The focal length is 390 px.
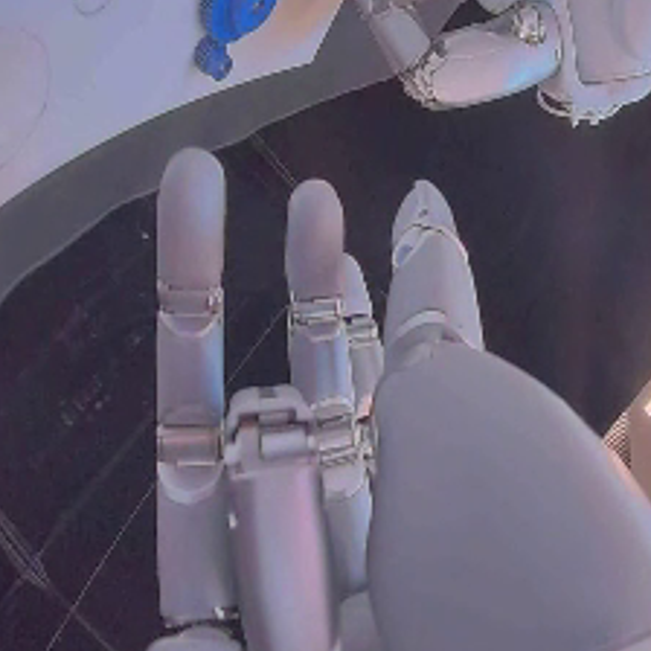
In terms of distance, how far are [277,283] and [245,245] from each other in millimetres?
100

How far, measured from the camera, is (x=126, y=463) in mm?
684

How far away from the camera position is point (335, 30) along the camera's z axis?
382mm

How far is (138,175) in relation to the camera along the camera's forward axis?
29.4 cm

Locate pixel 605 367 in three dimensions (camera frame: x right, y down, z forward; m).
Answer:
(0.859, 0.103, 0.996)

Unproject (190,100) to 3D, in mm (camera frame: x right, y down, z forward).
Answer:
(-108, -133, 282)

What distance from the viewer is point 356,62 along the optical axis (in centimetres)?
49.6

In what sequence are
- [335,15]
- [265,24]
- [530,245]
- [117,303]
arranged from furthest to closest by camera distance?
[530,245] → [117,303] → [335,15] → [265,24]

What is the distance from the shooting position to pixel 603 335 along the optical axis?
0.966 meters

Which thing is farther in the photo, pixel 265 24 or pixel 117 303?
pixel 117 303

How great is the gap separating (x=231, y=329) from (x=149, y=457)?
0.855 feet

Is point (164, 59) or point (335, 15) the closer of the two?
point (164, 59)

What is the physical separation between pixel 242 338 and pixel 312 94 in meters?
0.483

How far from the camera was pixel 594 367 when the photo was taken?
1.007m

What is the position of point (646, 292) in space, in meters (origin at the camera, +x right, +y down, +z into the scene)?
(0.910, -0.090, 0.866)

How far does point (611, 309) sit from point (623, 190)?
0.294 meters

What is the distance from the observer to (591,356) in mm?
997

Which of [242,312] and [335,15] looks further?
[242,312]

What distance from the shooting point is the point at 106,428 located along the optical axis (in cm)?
68.0

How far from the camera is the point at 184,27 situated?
0.731 ft

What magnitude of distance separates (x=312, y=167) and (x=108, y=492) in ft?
2.487

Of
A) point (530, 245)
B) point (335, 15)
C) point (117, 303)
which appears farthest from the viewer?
point (530, 245)

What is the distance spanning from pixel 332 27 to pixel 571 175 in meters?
0.768
